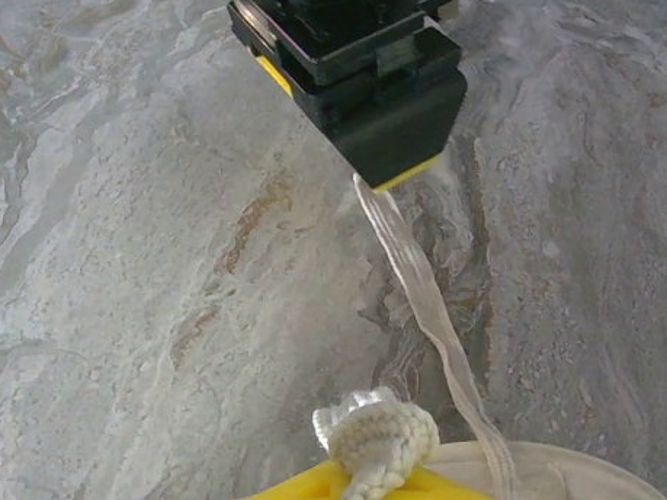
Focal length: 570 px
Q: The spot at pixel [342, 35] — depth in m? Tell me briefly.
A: Approximately 0.186 m.
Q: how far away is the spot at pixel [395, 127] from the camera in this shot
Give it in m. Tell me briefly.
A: Looks like 0.214 m.
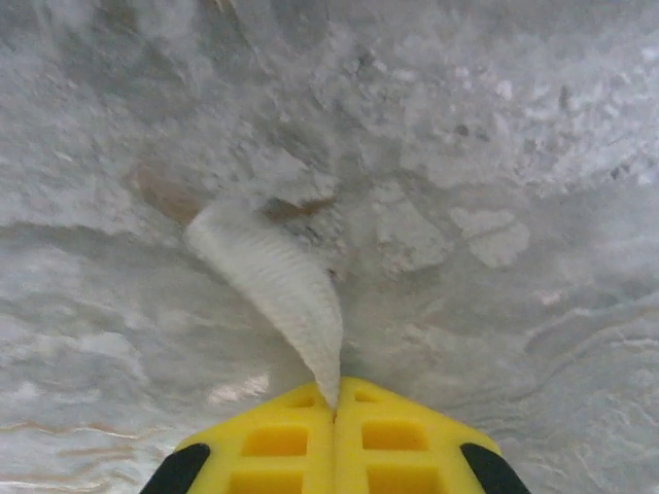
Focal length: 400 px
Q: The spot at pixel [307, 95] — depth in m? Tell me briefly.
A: Approximately 0.076 m.
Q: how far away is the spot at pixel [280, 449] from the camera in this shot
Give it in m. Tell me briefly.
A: Looks like 0.073 m.
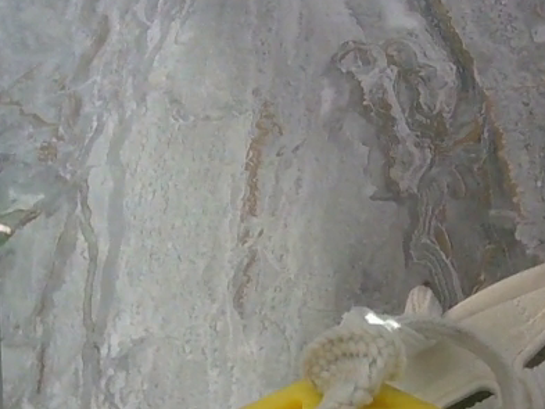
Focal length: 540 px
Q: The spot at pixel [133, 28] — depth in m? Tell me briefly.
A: Approximately 0.410 m.
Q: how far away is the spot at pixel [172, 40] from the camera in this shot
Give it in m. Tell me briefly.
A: Looks like 0.384 m.
